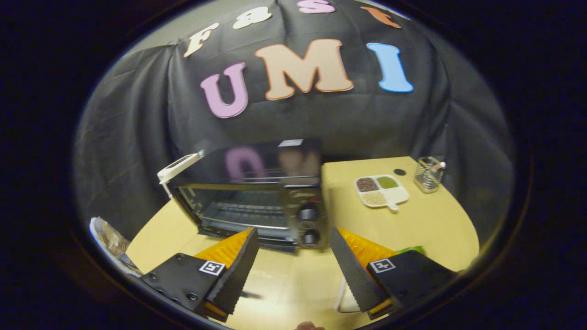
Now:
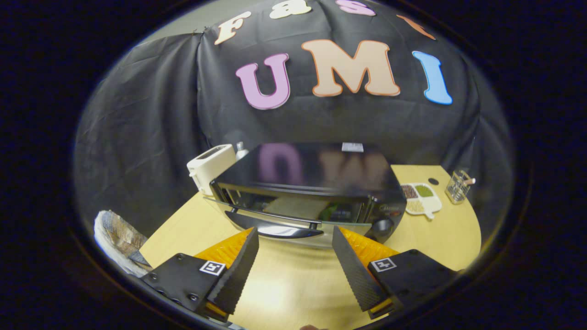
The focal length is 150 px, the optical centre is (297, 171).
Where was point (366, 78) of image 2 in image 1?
[317, 77]
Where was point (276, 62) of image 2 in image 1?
[234, 72]
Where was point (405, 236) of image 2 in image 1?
[365, 231]
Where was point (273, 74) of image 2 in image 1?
[232, 84]
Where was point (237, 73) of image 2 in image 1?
[202, 85]
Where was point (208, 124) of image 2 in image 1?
[178, 135]
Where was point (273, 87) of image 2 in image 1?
[233, 96]
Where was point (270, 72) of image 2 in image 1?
[229, 82]
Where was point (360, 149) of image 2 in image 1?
[298, 144]
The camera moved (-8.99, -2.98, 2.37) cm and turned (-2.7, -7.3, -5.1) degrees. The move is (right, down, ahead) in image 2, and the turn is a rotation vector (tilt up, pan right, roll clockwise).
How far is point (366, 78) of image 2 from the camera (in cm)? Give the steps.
Match in image 1: (317, 77)
Lens distortion: too large to triangulate
Depth ~ 43.8 cm
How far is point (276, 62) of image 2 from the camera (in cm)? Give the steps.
Match in image 1: (234, 72)
Lens distortion: too large to triangulate
Depth ~ 49.8 cm
